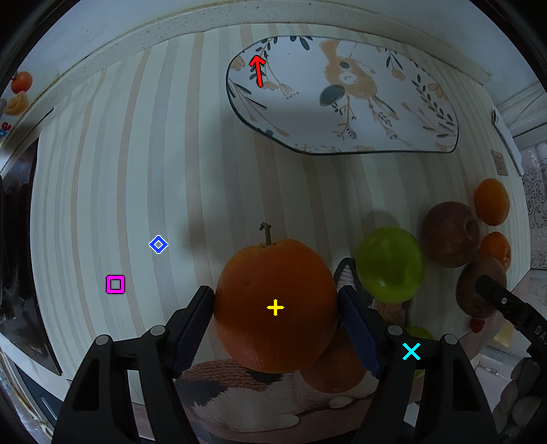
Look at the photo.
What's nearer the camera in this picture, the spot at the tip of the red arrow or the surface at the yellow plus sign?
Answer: the surface at the yellow plus sign
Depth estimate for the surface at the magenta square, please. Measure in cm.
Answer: 15.7 cm
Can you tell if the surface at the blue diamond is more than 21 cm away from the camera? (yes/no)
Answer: no
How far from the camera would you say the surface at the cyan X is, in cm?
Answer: 5.7 cm
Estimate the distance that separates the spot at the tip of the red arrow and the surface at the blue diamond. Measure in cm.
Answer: 20.5 cm
